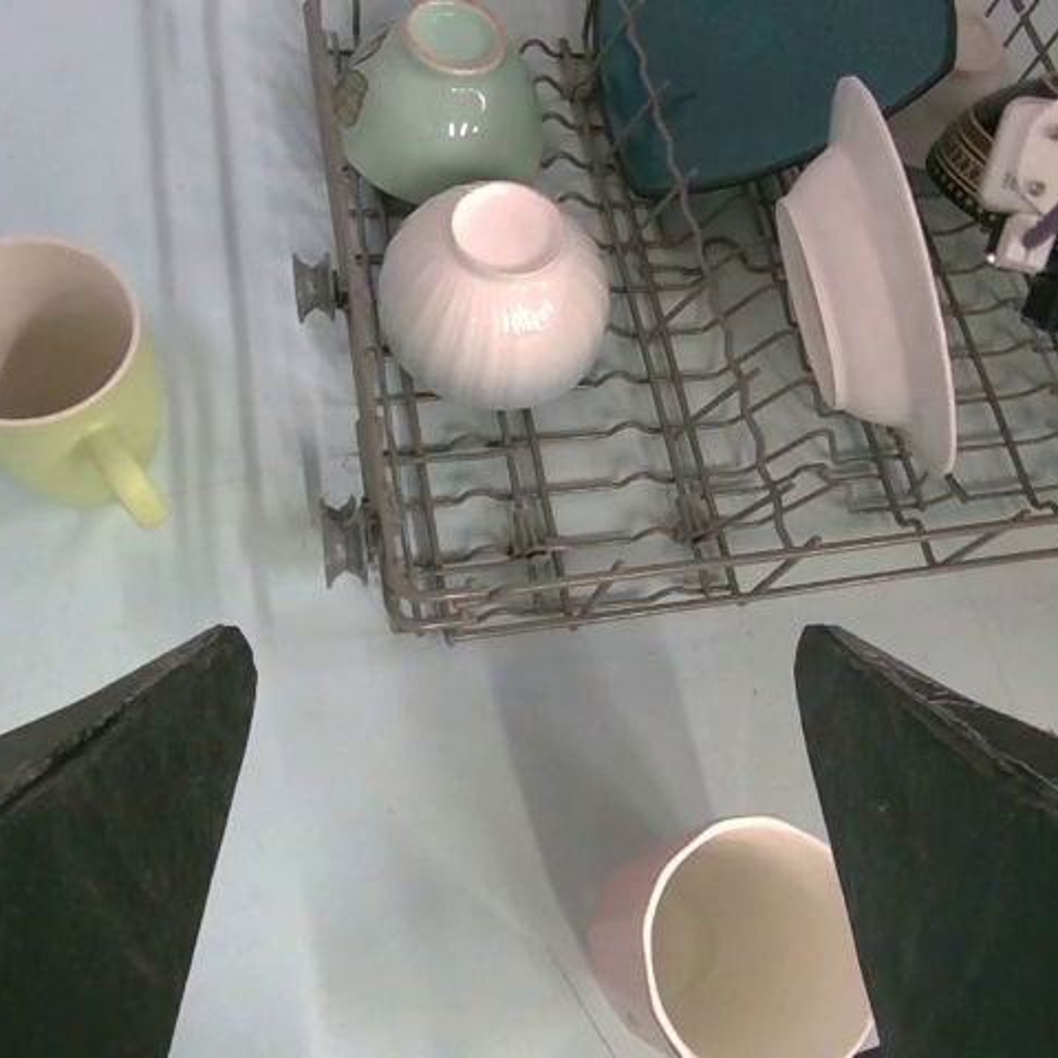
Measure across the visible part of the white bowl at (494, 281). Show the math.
Real size: about 10.4 cm
Edges: (493, 181), (493, 408)
Size in pixels = 408 - 181 = 227 px
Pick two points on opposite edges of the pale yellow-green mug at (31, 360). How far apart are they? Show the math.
Real size: about 9.7 cm
Edges: (27, 239), (37, 490)
Size in pixels = sqrt((37 - 27)^2 + (490 - 239)^2) = 251 px
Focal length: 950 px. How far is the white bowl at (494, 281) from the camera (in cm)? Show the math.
Distance = focal length * real size / size in pixels = 950 * 10.4 / 227 = 43.5 cm
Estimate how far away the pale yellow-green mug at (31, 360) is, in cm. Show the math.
Distance = focal length * real size / size in pixels = 950 * 9.7 / 251 = 36.7 cm
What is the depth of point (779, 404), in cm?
51.5
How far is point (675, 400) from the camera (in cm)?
50.5
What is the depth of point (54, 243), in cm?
35.9
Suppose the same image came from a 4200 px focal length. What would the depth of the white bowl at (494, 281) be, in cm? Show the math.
Distance = focal length * real size / size in pixels = 4200 * 10.4 / 227 = 192.4 cm
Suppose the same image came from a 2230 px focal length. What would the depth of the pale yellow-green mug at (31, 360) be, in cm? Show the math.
Distance = focal length * real size / size in pixels = 2230 * 9.7 / 251 = 86.2 cm
